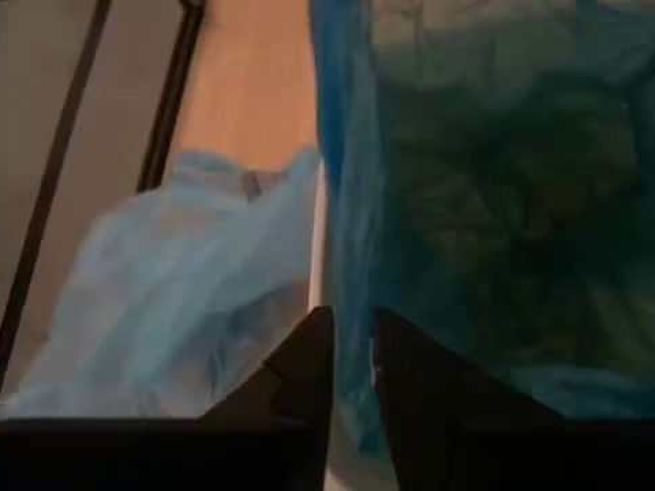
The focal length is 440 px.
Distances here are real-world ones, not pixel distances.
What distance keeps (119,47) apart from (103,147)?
1.529ft

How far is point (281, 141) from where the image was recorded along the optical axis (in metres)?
0.533

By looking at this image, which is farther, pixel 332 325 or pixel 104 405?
pixel 104 405

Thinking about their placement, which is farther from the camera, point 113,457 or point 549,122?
point 549,122

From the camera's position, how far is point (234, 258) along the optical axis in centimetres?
33.8

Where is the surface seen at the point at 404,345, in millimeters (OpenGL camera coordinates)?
(14, -19, -83)

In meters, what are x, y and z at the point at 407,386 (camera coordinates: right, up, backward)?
(0.014, -0.025, -0.077)

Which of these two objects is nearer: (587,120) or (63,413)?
(587,120)

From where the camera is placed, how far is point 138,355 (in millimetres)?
377

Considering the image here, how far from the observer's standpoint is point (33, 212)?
5.428 ft

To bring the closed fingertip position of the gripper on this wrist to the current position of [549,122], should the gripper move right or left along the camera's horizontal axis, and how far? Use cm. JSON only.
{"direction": "right", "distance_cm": 8.8}

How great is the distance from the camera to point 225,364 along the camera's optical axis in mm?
416

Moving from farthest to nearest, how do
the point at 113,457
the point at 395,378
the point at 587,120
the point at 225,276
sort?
1. the point at 225,276
2. the point at 587,120
3. the point at 395,378
4. the point at 113,457

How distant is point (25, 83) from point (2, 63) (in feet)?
0.626

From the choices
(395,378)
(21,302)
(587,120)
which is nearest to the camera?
(395,378)

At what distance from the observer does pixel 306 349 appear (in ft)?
0.261

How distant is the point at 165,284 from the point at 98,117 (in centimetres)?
167.6

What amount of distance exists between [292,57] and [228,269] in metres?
0.343

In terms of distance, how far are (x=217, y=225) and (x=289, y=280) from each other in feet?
0.310

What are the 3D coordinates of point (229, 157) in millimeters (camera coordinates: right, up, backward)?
(-121, 109, -544)

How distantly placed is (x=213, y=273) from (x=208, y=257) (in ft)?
0.044

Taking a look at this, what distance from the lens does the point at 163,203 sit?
0.437 meters

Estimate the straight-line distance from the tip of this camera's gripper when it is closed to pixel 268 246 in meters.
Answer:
0.246

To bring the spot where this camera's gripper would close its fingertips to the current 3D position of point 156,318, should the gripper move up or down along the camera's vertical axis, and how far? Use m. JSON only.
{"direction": "down", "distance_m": 0.040}

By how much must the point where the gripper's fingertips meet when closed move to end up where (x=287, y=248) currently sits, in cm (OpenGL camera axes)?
(-4.1, 1.7, -25.9)

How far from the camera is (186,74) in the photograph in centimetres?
59.3

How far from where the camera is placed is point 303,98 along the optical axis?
54.3cm
